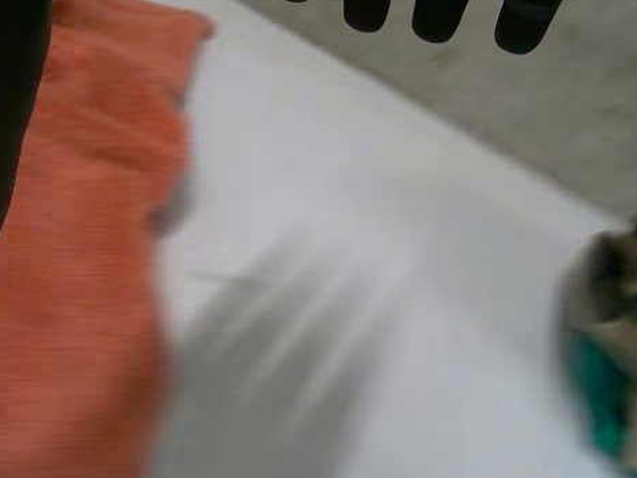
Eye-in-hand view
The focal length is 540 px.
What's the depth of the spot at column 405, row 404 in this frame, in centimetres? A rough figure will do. Looks like 30 centimetres.
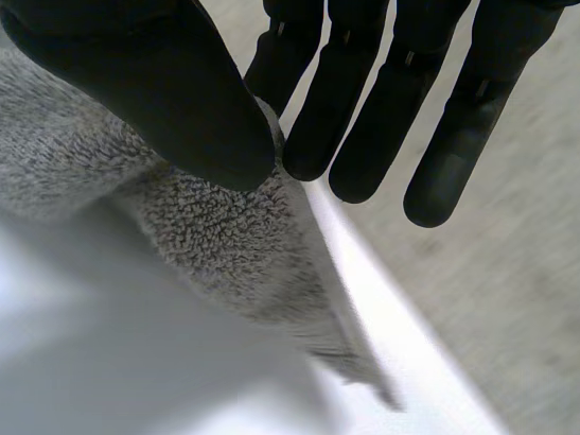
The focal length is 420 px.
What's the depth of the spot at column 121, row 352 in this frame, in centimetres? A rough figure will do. Looks like 21 centimetres.
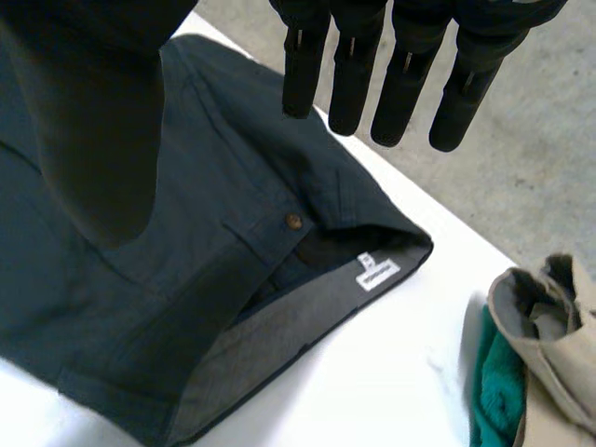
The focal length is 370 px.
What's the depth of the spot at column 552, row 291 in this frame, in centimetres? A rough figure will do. Looks like 32 centimetres.
